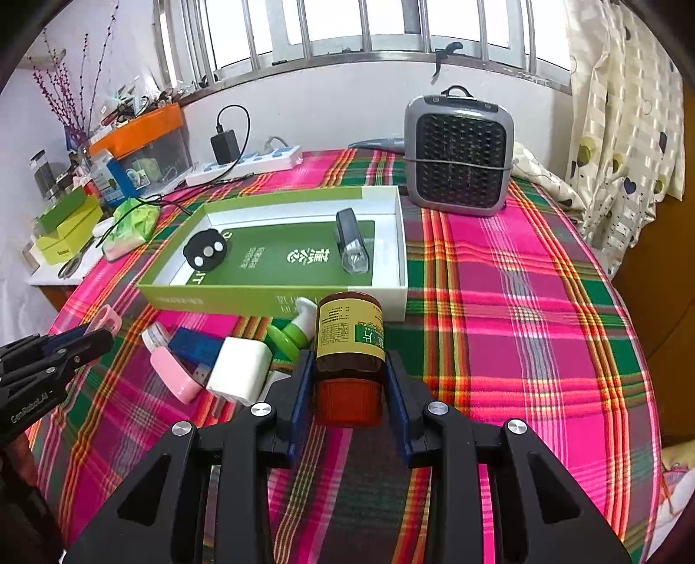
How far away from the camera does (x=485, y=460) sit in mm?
63

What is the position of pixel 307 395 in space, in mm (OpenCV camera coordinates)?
(-14, 39, 92)

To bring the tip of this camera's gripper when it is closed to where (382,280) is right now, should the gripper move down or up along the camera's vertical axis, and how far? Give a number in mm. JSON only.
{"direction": "up", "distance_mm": 45}

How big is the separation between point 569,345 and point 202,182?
0.62 meters

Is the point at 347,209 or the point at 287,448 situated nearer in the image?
the point at 287,448

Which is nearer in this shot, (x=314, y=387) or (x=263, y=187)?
(x=314, y=387)

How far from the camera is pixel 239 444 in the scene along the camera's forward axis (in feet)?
0.20

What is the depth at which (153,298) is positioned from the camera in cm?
20.4

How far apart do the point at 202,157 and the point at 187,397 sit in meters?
0.76

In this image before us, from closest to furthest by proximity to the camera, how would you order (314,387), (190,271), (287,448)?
(287,448) → (314,387) → (190,271)

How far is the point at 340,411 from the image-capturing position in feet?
0.30

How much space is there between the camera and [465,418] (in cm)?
7.0

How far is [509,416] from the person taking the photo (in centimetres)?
12.5

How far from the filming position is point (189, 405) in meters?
0.15

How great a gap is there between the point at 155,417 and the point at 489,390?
231 millimetres

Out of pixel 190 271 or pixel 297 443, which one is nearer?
pixel 297 443

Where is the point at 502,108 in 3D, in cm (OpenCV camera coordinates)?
(15.6, -18.3, 18.5)

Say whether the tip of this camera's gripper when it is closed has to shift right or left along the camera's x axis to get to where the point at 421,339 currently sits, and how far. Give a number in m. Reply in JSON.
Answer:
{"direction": "right", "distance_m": 0.050}

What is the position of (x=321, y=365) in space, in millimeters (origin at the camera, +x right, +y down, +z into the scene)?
(-10, 30, 103)

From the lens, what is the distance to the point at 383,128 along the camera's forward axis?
1.807ft

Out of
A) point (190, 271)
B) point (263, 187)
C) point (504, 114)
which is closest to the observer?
point (504, 114)

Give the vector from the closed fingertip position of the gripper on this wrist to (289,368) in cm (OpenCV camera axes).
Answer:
(-3.9, 1.5, 3.9)

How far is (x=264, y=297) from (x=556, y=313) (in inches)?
9.08

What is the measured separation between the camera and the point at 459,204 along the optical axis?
0.854 feet

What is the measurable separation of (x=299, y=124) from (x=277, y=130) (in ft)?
0.21

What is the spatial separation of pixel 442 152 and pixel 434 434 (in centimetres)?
25.2

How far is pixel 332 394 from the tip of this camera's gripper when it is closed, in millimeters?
35
